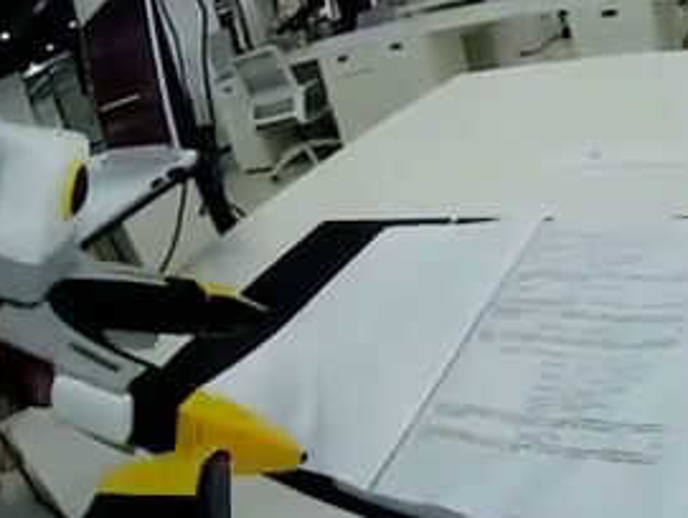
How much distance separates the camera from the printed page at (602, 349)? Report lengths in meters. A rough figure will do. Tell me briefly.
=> The distance from the camera to the printed page at (602, 349) is 0.28 meters.
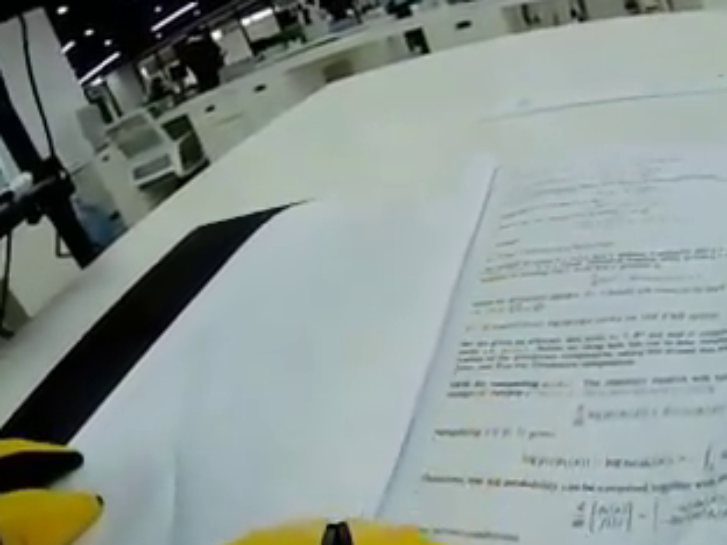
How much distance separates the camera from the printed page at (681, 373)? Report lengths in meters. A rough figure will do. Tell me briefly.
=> The distance from the camera to the printed page at (681, 373) is 0.12 meters.
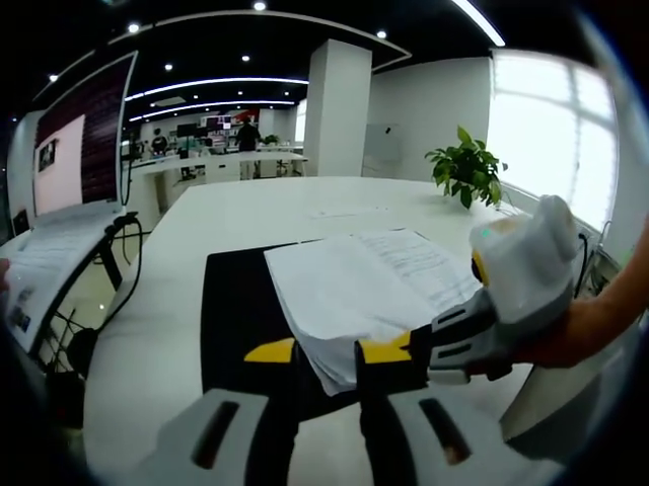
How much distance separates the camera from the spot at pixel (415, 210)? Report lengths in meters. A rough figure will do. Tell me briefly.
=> The distance from the camera to the spot at pixel (415, 210) is 0.72 meters.
